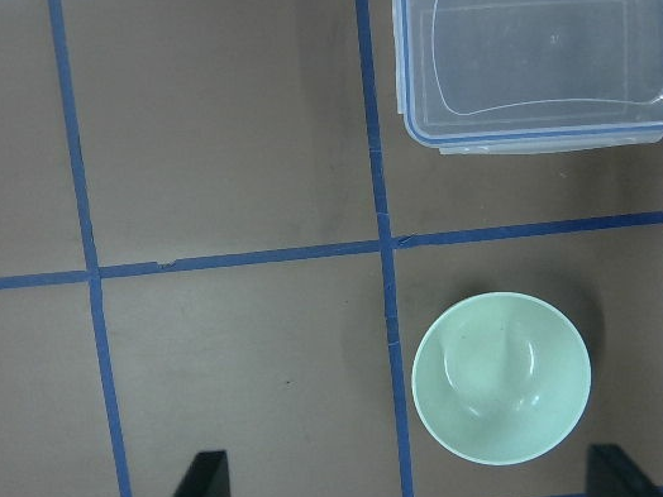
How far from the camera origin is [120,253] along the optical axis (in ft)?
1.639

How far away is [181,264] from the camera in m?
0.498

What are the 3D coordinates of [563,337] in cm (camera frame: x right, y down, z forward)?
(17.9, 6.8, 44.7)

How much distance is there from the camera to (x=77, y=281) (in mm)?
504

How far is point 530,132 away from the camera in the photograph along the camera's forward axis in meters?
0.396

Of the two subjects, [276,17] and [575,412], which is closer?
[575,412]

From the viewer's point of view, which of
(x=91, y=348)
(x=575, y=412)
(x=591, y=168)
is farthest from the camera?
(x=91, y=348)

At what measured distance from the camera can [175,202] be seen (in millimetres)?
493

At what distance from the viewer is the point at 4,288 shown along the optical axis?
509 millimetres

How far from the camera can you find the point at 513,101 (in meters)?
0.396

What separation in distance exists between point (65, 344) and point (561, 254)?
0.424 m

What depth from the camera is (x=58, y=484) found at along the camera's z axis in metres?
0.527

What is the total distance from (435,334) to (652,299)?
0.186 m

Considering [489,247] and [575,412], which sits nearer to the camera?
[575,412]

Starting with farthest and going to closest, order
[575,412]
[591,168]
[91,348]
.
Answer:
1. [91,348]
2. [591,168]
3. [575,412]

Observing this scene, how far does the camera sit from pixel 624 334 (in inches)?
19.06

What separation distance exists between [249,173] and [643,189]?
322 millimetres

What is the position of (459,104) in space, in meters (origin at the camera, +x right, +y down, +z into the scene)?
(0.087, -0.098, 0.397)

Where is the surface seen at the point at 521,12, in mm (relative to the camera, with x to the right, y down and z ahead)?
(130, -161, 395)

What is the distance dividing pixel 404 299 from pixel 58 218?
11.61 inches

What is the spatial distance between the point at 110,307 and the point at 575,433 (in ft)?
1.346

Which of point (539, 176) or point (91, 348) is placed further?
point (91, 348)

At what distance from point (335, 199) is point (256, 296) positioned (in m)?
0.106
